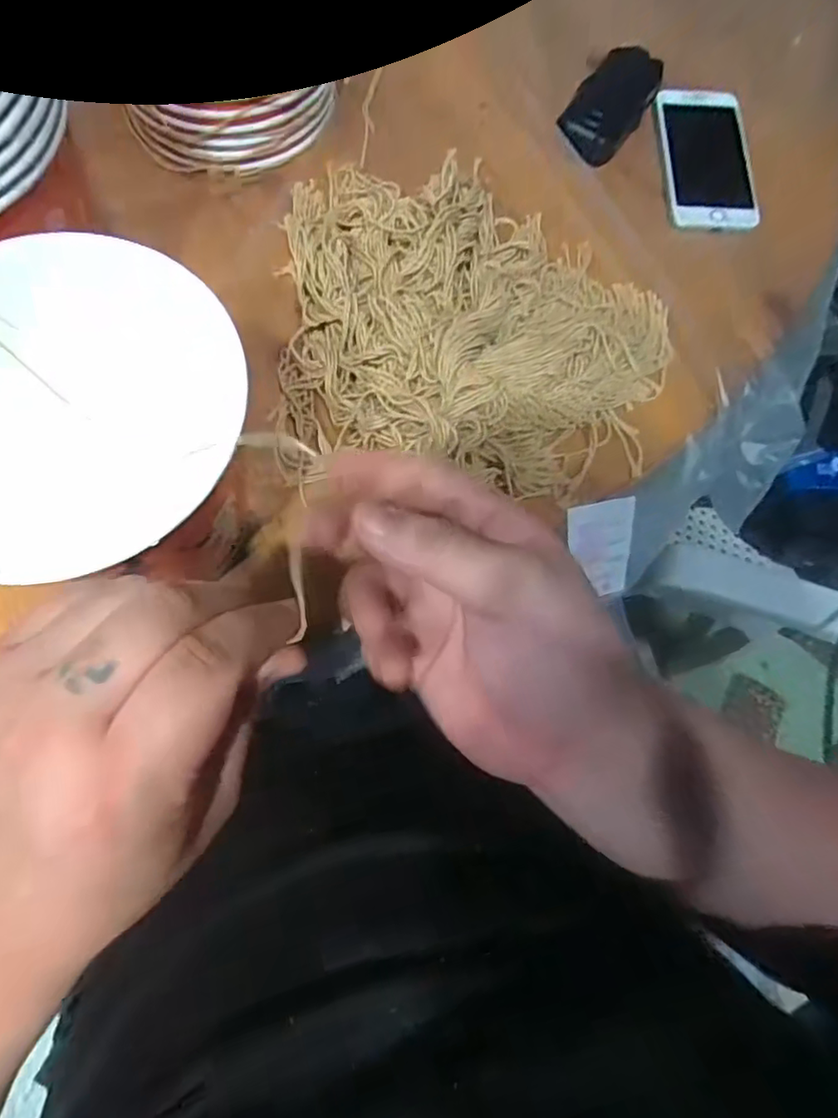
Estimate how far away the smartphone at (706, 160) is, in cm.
45.4
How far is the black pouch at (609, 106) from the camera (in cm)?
46.0
